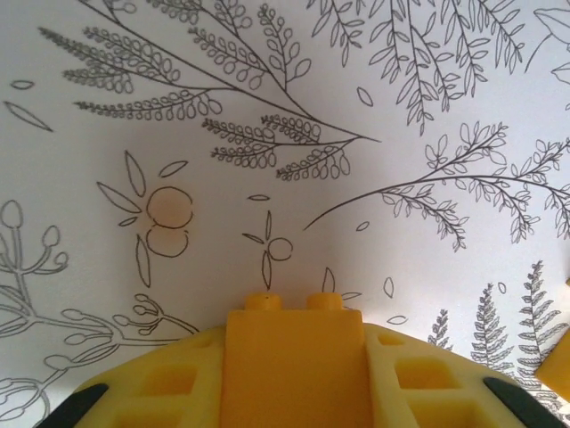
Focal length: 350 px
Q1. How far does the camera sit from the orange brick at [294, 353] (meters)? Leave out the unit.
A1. 0.077

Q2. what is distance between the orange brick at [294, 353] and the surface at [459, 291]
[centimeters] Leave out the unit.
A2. 6.3

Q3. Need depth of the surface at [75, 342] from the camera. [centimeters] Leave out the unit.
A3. 8.4

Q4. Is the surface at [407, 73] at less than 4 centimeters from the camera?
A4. nope

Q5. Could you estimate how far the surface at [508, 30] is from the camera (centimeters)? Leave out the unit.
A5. 9.1

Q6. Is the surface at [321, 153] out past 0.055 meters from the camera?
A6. yep

